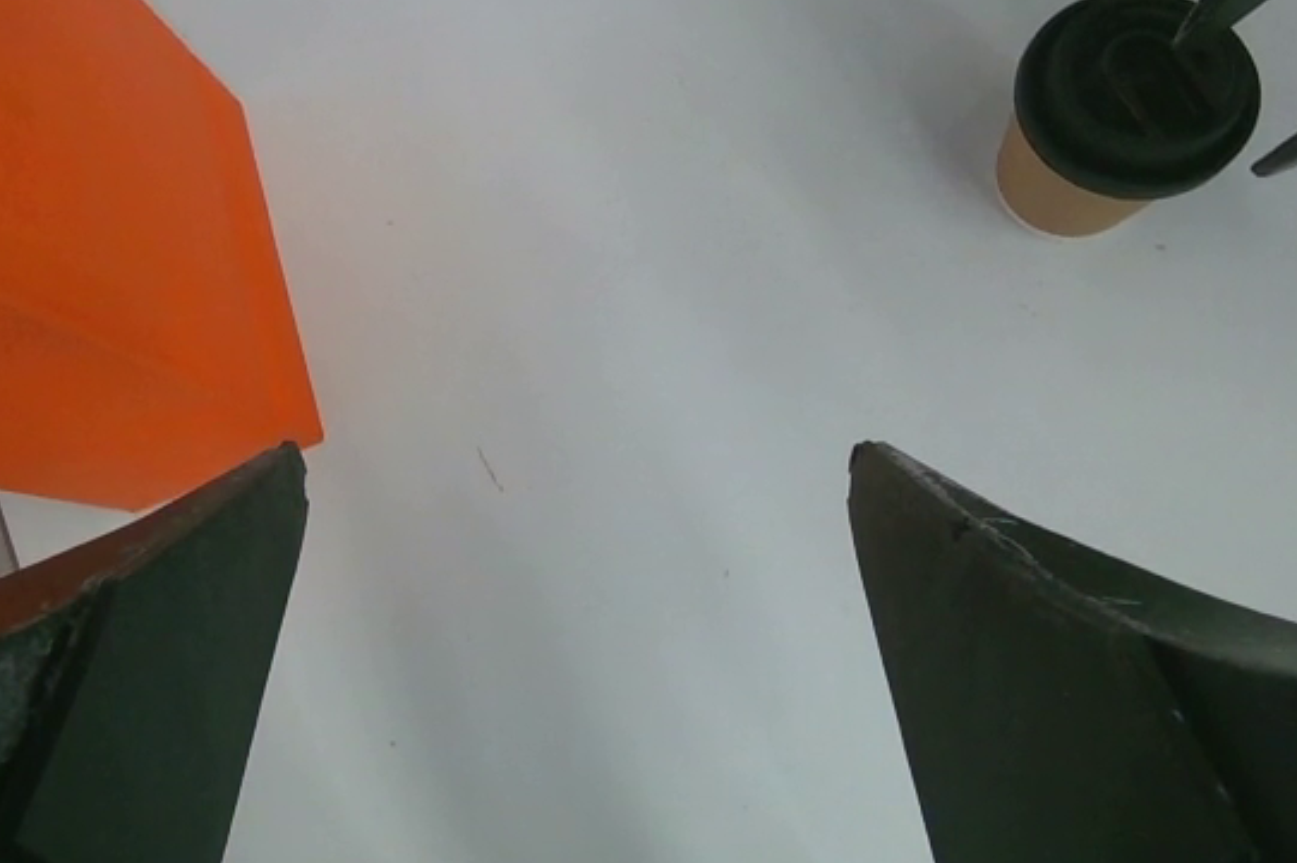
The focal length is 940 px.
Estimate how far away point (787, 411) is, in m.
0.446
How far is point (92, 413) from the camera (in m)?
0.345
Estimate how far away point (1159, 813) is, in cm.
6.9
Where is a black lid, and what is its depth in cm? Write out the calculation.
Pixel: (1132, 116)
Endpoints: (1058, 16), (1214, 172)
Apparent size = √((1214 - 1058)² + (172 - 16)²) = 221 px
Physical size ≈ 8.5 cm
Depth = focal length × physical size / apparent size = 940 × 8.5 / 221 = 36.2 cm
